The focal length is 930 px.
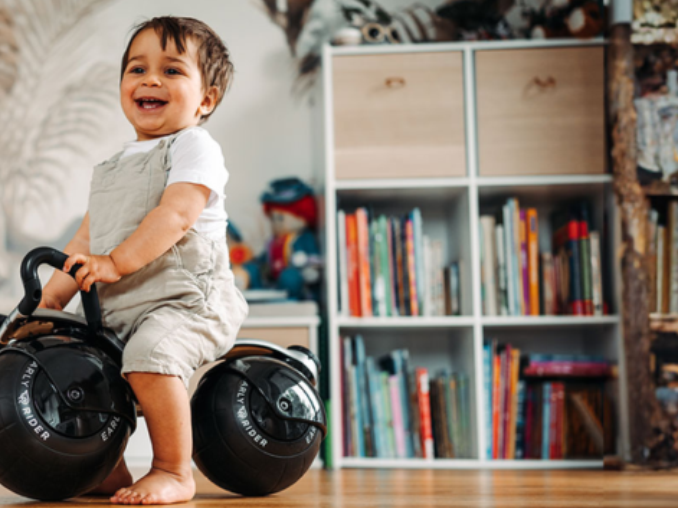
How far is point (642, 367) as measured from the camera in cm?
215

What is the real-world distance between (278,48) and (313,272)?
2.44 feet

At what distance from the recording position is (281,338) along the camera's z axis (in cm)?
242

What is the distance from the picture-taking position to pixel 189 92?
1481 mm

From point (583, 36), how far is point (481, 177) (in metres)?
0.49

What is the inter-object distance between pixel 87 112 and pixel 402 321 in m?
1.23

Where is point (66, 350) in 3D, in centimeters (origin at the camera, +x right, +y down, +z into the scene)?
(-36, 13, 121)

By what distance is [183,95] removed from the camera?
1.47m

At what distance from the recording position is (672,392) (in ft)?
6.86

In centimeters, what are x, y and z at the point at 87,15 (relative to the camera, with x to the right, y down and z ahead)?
(-80, -76, 296)

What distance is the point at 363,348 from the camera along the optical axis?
2.61 metres

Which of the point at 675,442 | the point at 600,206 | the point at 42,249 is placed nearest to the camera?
the point at 42,249

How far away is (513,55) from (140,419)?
1395 millimetres

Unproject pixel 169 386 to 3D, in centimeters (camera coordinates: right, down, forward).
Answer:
(-23, 18, 125)

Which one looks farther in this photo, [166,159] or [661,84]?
[661,84]

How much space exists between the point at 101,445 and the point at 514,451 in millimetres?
1509

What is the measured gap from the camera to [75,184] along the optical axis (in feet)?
9.54

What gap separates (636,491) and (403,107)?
140 cm

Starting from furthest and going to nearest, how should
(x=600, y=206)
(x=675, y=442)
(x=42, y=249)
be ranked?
(x=600, y=206)
(x=675, y=442)
(x=42, y=249)

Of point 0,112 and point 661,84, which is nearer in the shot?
point 661,84

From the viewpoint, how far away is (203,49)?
150cm

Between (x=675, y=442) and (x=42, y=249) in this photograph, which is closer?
(x=42, y=249)

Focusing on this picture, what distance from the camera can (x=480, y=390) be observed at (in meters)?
2.44
